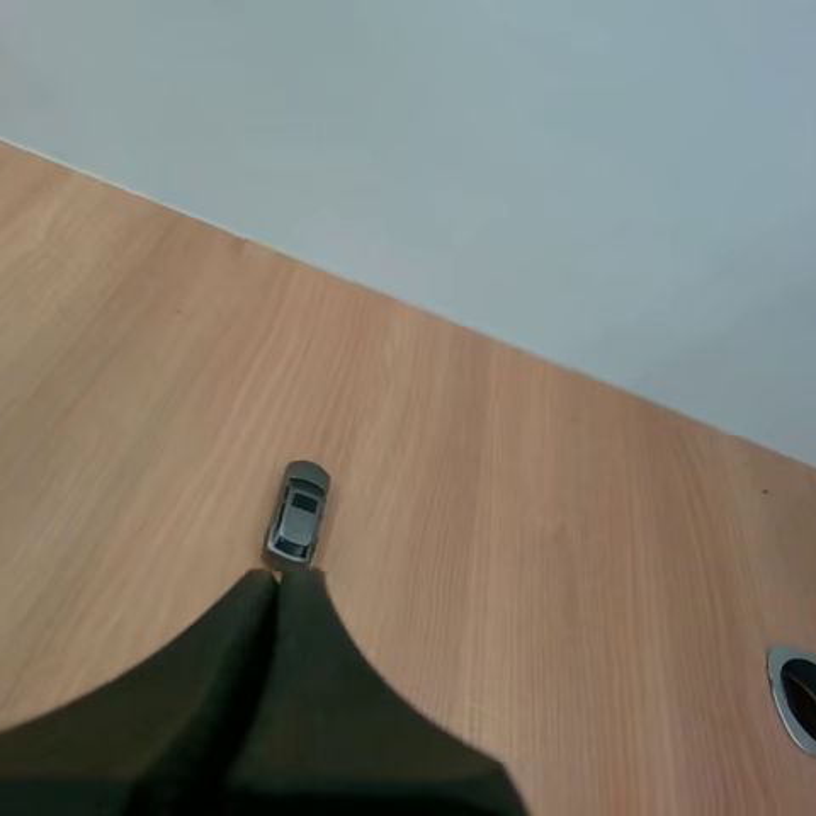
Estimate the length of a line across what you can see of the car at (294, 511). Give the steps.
Real size ~ 2.4 cm
Endpoints: (276, 507), (321, 519)
Apparent size = sqrt((321 - 276)**2 + (519 - 507)**2) = 47 px
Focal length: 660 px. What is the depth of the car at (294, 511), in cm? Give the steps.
Distance = focal length * real size / apparent size = 660 * 2.4 / 47 = 33.7 cm
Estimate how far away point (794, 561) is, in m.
0.476
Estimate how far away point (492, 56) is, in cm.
38.6
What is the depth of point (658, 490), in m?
0.479
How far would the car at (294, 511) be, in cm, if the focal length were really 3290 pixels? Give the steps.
Distance = focal length * real size / apparent size = 3290 * 2.4 / 47 = 168.0 cm
